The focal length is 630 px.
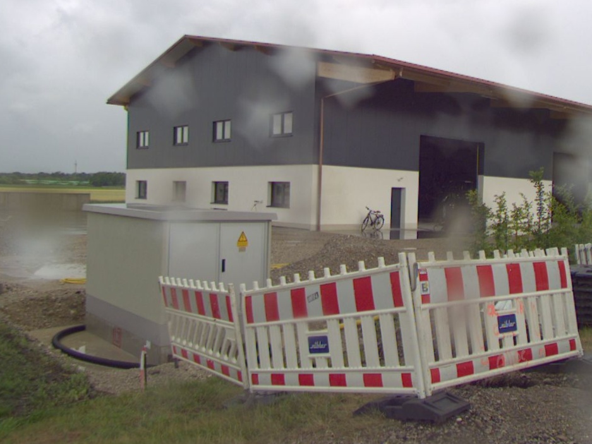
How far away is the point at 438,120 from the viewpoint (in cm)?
3466

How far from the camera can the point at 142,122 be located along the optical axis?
44495 millimetres

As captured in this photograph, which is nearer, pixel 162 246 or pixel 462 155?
pixel 162 246

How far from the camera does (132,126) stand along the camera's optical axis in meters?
45.8

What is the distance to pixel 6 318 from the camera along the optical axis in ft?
35.6

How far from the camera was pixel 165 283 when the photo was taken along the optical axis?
9160mm

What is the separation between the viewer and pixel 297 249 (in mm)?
20613

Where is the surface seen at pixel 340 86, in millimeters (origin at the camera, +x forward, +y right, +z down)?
(30213, 2190, -6330)

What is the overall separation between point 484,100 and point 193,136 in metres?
17.8

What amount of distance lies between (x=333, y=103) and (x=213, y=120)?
9.53m

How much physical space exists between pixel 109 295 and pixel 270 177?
2177cm

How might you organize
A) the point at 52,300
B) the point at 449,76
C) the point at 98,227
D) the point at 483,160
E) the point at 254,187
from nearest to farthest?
the point at 98,227
the point at 52,300
the point at 449,76
the point at 254,187
the point at 483,160

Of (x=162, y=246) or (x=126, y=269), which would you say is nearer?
(x=162, y=246)

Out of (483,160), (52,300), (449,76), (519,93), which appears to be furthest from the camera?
(483,160)

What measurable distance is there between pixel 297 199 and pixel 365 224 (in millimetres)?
3807

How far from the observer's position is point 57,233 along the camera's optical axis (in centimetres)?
2263

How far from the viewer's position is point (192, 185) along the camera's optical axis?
3878cm

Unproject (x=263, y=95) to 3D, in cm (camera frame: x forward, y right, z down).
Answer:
(3272, -169, -641)

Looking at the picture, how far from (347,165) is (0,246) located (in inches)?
657

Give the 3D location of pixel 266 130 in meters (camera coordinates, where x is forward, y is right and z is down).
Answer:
(32.37, -1.50, -4.57)

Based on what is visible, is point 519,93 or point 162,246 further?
point 519,93

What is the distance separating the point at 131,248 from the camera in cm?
1010

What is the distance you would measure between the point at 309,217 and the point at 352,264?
591 inches
